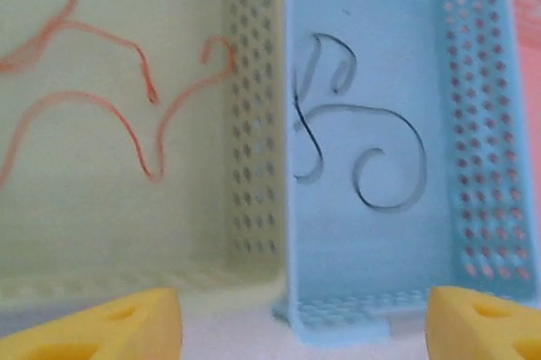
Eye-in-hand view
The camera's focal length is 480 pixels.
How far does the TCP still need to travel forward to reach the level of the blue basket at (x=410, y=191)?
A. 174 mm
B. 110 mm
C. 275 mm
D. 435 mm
C
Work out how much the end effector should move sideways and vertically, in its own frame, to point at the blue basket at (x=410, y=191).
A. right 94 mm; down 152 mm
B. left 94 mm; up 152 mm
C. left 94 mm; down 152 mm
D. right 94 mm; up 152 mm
A
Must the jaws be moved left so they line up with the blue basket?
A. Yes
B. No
B
